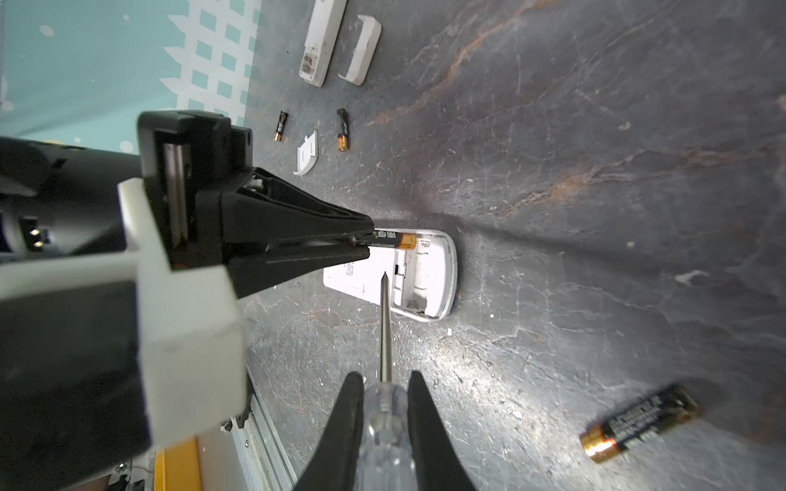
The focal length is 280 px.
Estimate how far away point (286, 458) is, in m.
0.331
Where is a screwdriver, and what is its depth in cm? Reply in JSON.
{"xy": [386, 464], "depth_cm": 6.3}
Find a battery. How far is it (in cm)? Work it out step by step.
Pixel: (669, 408)
Edges: (584, 450), (690, 397)
Apparent span = sqrt((690 - 584)**2 + (450 - 397)**2) = 119 px
Actual span ~ 4.3 cm
Distance = focal length * actual span / apparent span = 280 * 4.3 / 119 = 10.1 cm
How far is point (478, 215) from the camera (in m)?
0.170
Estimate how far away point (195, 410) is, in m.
0.064
